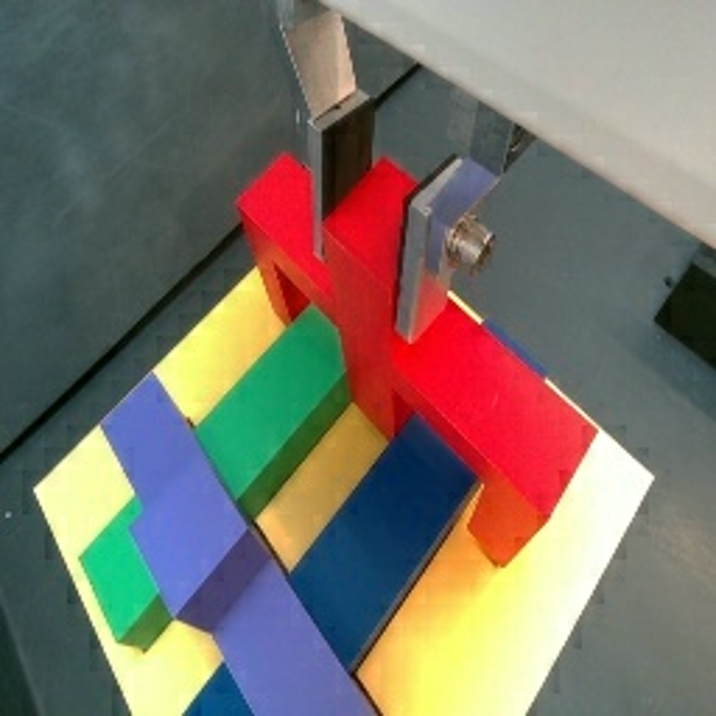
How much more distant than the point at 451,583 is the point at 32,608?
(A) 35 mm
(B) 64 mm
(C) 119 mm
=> (B) 64 mm
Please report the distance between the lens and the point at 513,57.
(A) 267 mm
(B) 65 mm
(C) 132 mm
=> (B) 65 mm
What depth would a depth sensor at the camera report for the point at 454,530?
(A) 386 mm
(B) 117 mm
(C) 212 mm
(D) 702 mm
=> (C) 212 mm
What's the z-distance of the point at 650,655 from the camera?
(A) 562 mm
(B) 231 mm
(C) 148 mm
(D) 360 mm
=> (B) 231 mm
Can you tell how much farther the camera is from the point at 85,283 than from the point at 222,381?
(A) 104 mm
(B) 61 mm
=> (B) 61 mm
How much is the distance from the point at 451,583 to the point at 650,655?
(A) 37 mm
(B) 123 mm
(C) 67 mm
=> (B) 123 mm
